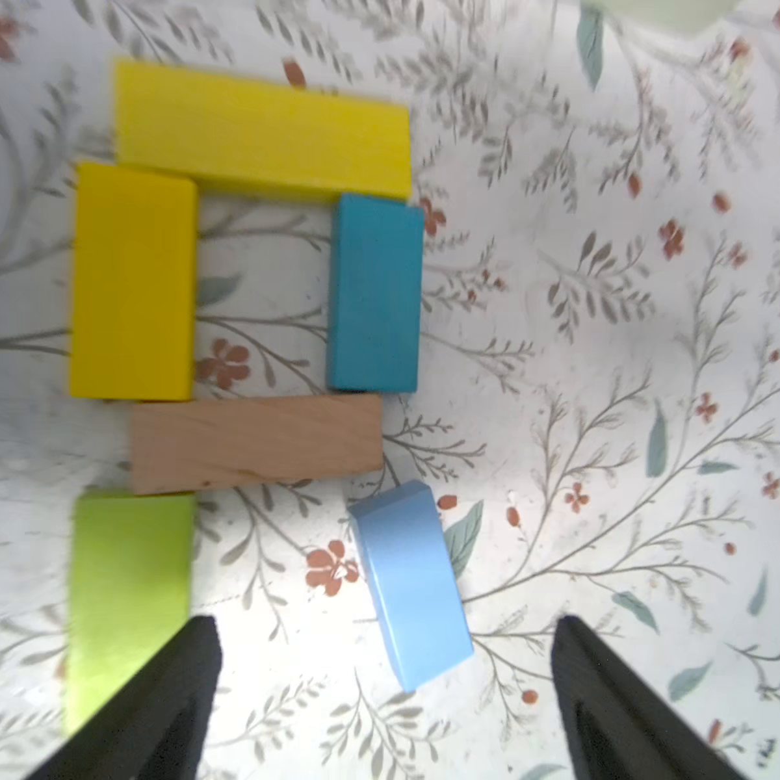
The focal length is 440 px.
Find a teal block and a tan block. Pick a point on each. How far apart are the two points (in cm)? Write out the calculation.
Teal block: pixel (374, 293), depth ≈ 14.5 cm
Tan block: pixel (255, 442), depth ≈ 13.3 cm
Gap across the image ≈ 5.7 cm
Depth gap = 14.5 - 13.3 = 1.2 cm
Total distance = sqrt(gap across the image^2 + depth gap^2) = sqrt(5.7^2 + 1.2^2) = 5.8 cm
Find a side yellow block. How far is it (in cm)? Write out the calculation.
Pixel: (130, 283)
Opposite edges: (129, 399), (139, 170)
Span in the image = sqrt((139 - 129)^2 + (399 - 170)^2) = 229 px
True span ≈ 6.0 cm
Distance = focal length * true span / span in the image = 440 * 6.0 / 229 = 11.5 cm
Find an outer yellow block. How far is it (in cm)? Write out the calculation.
Pixel: (262, 129)
Opposite edges: (114, 116), (411, 161)
Span in the image = sqrt((411 - 114)^2 + (161 - 116)^2) = 300 px
True span ≈ 8.8 cm
Distance = focal length * true span / span in the image = 440 * 8.8 / 300 = 12.9 cm
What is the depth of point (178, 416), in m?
0.126
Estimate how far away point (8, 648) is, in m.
0.124
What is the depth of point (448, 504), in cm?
17.0
